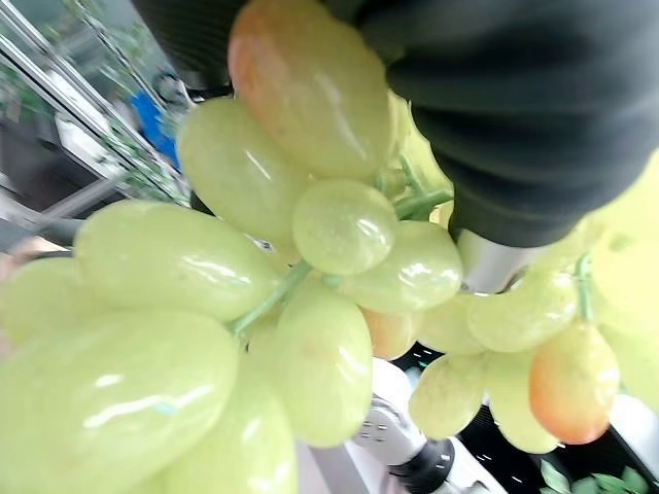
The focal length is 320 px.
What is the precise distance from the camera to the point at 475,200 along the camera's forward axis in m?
0.068

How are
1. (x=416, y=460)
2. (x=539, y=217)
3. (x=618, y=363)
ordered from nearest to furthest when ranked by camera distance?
(x=539, y=217) < (x=618, y=363) < (x=416, y=460)

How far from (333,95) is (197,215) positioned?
41 mm

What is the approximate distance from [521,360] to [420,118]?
0.096 metres

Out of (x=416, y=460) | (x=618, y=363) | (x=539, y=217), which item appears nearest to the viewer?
(x=539, y=217)

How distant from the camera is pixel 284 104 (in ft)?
0.220

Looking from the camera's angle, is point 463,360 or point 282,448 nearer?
point 282,448

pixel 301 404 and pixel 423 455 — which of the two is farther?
pixel 423 455

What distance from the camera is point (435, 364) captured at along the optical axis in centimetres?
13.7

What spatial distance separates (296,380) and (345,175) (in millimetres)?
52

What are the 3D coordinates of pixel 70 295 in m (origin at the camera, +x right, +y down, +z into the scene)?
(-0.060, 0.007, 0.072)

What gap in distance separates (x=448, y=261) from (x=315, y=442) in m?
0.058

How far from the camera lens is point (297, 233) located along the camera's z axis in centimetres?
7.7

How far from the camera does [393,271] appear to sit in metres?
0.080

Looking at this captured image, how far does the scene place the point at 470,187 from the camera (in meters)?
0.066

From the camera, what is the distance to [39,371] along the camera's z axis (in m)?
0.054

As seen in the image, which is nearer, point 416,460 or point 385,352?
point 385,352

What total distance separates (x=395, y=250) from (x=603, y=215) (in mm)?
69

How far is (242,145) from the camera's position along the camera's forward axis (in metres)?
0.073

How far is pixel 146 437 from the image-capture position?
5.7cm

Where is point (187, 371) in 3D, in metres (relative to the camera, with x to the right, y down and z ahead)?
(-0.029, 0.020, 0.062)

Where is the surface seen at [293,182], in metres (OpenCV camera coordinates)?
(-0.010, -0.020, 0.078)

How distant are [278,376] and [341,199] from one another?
0.047 metres
